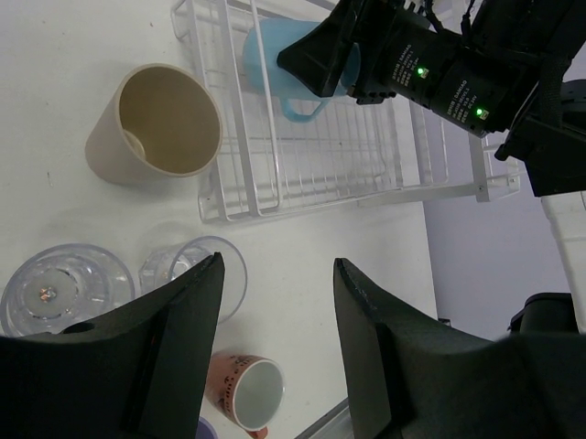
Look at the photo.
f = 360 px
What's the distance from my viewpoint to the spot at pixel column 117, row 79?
approximately 37.1 centimeters
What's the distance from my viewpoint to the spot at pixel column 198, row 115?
approximately 31.1 centimeters
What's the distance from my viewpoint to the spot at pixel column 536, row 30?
approximately 22.9 centimeters
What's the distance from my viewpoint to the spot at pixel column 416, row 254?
approximately 79.2 centimeters
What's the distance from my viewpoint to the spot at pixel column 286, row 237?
approximately 52.2 centimeters
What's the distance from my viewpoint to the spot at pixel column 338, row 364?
approximately 58.3 centimeters
